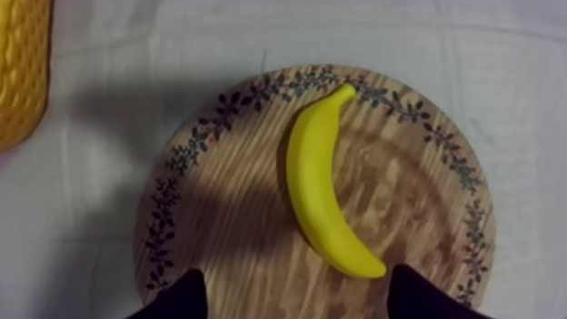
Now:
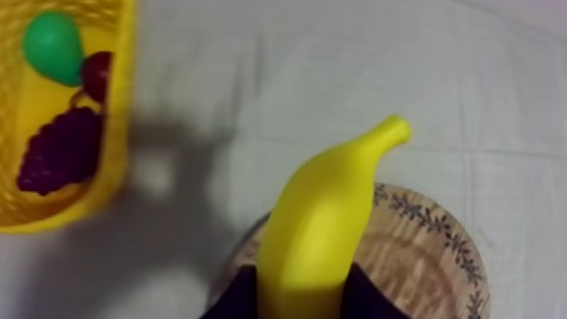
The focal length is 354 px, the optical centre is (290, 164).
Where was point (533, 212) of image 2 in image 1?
[540, 102]
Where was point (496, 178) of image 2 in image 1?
[487, 59]
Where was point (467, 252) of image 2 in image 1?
[456, 148]
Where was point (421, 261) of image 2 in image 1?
[394, 160]
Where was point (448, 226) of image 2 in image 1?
[426, 115]
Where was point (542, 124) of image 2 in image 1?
[539, 0]
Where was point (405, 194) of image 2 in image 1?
[363, 75]
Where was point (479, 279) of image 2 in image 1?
[477, 184]
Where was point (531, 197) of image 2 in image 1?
[534, 84]
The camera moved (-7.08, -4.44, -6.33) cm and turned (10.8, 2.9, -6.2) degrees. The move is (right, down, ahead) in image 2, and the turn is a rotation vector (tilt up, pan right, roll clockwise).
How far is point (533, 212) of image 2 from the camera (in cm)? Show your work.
Match in image 1: (540, 102)
Lens distortion: too large to triangulate
Depth by eye: about 39.9 cm
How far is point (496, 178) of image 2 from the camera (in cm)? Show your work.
Match in image 1: (487, 59)
Lens distortion: too large to triangulate
Depth by eye: about 39.6 cm
